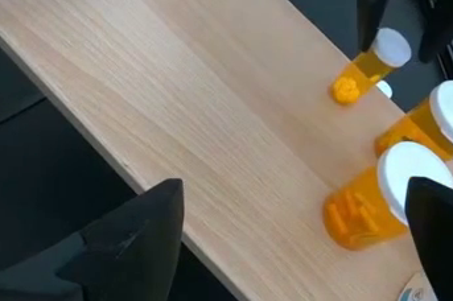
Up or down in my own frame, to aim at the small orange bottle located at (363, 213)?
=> Down
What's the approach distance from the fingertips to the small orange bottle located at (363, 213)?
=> ~10.1 cm
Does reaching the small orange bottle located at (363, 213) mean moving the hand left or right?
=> Right
